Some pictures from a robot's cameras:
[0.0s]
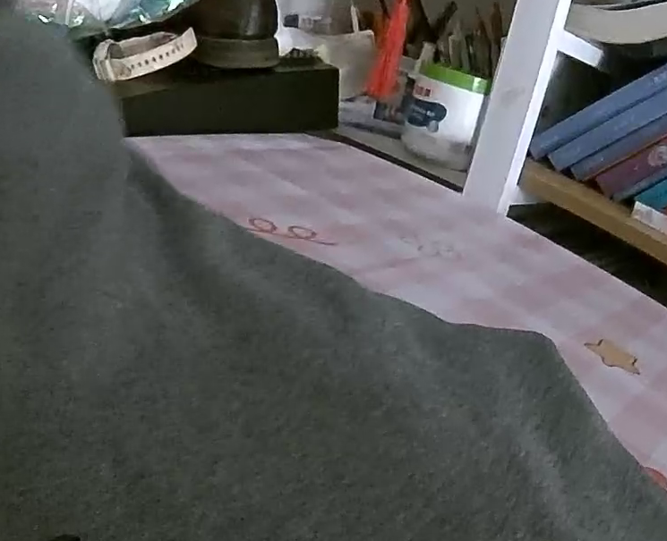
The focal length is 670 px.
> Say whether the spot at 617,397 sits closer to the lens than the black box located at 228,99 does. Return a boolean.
true
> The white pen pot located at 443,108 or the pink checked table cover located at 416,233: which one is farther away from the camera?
the white pen pot
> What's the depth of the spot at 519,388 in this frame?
22.3 cm
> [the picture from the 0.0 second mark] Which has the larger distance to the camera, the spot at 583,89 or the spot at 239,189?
the spot at 583,89
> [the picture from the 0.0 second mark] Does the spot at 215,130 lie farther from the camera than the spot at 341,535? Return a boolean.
true
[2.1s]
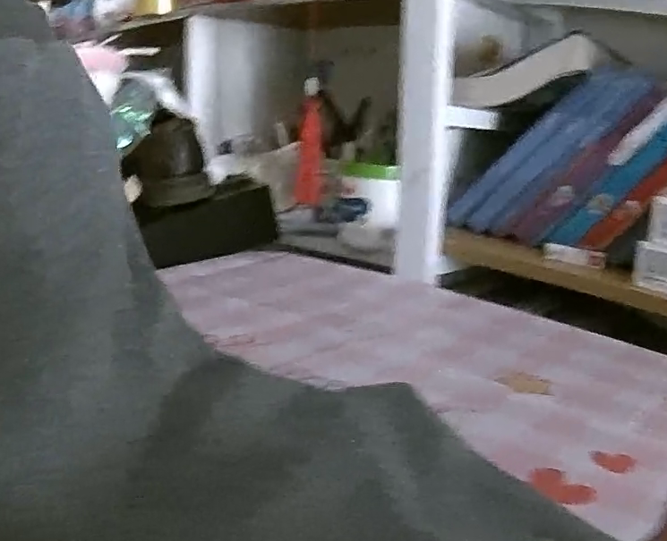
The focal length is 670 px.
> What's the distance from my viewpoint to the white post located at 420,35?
59.2 cm
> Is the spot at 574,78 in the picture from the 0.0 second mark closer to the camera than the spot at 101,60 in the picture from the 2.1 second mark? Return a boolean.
true
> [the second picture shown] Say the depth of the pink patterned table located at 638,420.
36.8 cm
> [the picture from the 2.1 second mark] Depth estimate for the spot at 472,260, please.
62.8 cm
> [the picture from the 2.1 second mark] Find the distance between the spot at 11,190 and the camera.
20.8 cm
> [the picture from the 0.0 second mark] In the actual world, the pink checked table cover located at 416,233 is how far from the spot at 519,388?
24.0 cm
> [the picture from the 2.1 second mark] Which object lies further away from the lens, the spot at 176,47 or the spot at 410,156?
the spot at 176,47
